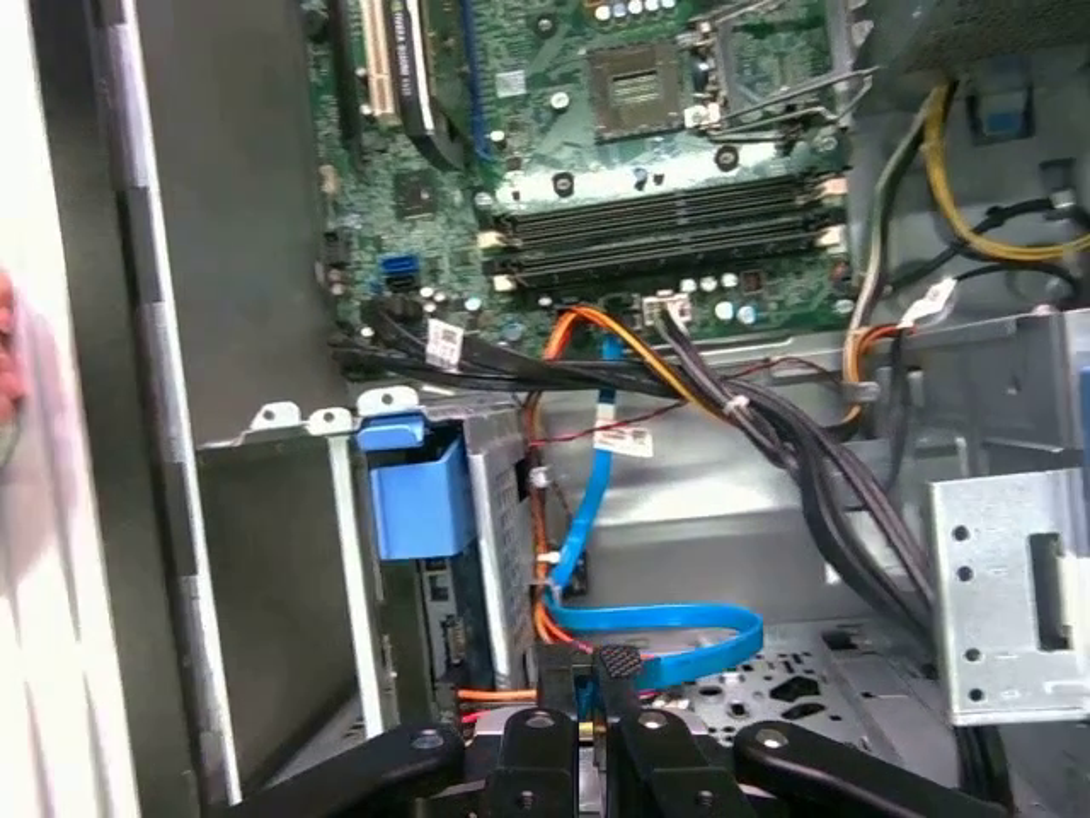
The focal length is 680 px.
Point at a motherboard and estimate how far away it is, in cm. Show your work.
Position in the image: (634, 157)
Edges: (319, 177), (843, 177)
Size in pixels = 843 - 319 = 524 px
Physical size ≈ 24.3 cm
Distance from the camera = focal length · physical size / size in pixels = 680 · 24.3 / 524 = 31.5 cm
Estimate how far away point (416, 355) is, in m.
0.268
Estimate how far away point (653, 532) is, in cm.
33.5
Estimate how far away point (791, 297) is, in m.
0.303
